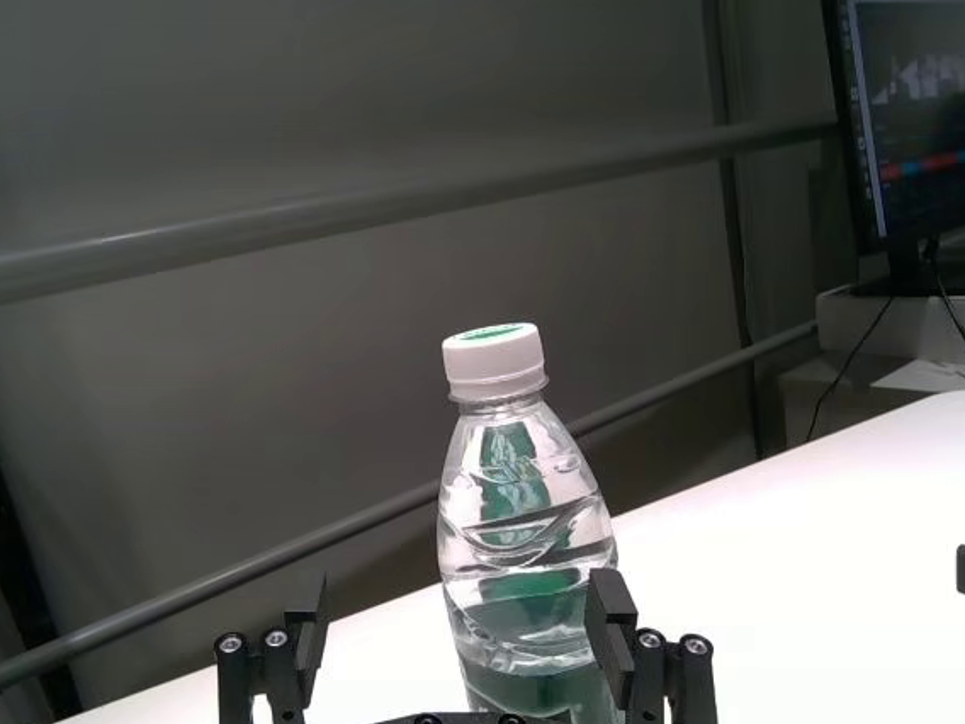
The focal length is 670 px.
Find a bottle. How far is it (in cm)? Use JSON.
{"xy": [522, 510], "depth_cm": 20.6}
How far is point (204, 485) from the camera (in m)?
0.810
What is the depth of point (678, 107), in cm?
114.8
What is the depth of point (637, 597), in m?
0.436
